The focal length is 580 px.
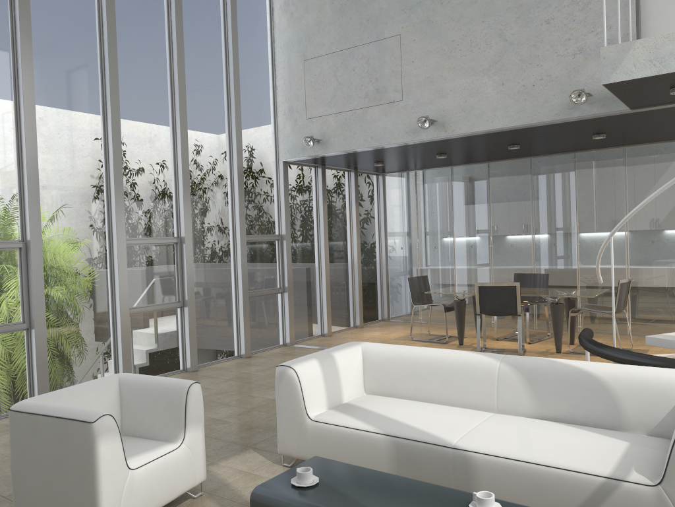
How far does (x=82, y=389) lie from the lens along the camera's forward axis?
11.4 feet

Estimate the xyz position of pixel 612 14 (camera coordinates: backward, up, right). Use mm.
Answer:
(-5820, 2379, 2740)

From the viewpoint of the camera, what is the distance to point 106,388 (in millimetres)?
3585

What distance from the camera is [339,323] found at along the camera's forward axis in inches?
381

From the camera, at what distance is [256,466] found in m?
3.99

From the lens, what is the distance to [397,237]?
1055cm

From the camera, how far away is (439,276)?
10.1m

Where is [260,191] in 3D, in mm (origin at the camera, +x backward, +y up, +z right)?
(-8210, 875, -1088)

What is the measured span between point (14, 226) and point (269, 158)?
3.73m

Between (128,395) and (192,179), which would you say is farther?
(192,179)

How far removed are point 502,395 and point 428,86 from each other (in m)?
4.41

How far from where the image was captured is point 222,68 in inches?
302

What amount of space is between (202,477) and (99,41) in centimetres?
484

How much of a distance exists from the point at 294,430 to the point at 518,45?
4.83 m

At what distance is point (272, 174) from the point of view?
8.43m

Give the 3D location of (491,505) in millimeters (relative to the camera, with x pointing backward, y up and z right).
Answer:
(-2371, -1020, 624)

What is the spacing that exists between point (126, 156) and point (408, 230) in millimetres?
5356

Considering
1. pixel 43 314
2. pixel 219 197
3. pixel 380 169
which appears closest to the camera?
pixel 43 314

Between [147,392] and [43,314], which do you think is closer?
[147,392]

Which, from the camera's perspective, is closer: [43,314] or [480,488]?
[480,488]

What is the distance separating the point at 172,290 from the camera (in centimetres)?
696

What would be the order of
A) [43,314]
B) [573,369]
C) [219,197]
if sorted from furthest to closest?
[219,197] → [43,314] → [573,369]

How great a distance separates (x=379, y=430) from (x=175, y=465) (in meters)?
1.19
